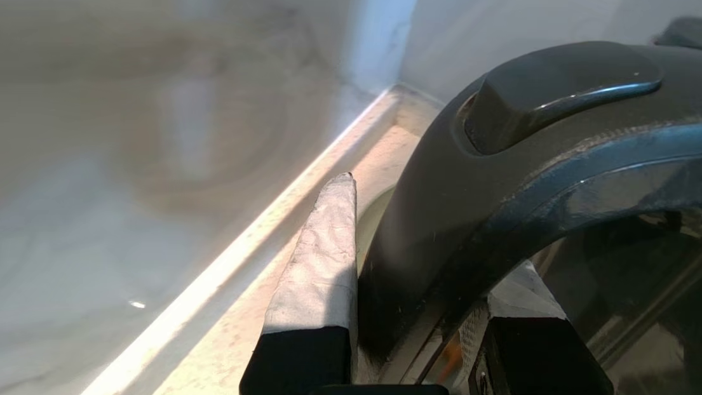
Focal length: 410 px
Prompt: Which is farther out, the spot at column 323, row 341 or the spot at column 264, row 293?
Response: the spot at column 264, row 293

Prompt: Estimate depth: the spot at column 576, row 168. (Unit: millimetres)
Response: 68mm

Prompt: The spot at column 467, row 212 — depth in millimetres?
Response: 75mm

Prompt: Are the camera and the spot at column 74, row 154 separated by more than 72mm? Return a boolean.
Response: true

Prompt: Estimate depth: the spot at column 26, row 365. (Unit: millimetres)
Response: 196mm

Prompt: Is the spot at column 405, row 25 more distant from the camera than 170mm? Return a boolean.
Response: true

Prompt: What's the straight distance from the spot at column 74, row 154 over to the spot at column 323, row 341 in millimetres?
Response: 139mm

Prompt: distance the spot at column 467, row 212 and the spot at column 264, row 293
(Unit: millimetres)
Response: 287mm

